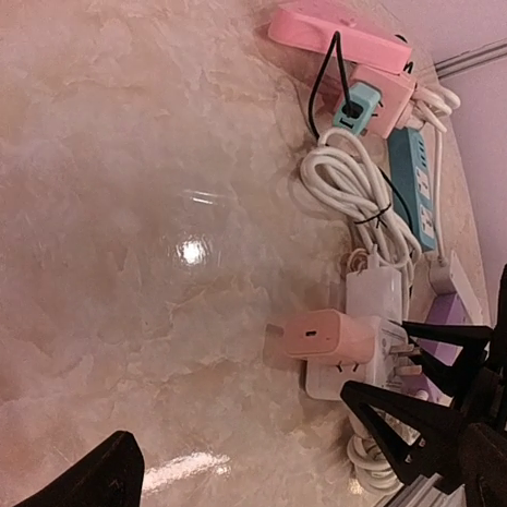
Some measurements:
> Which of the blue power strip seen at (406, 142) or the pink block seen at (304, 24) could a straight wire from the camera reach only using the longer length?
the blue power strip
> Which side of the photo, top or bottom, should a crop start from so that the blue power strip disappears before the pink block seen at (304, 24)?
bottom
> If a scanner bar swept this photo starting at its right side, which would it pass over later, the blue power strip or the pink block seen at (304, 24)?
the pink block
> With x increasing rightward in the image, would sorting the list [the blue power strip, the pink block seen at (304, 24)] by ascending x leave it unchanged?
no
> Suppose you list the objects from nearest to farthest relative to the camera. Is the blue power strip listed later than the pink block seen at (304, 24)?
yes
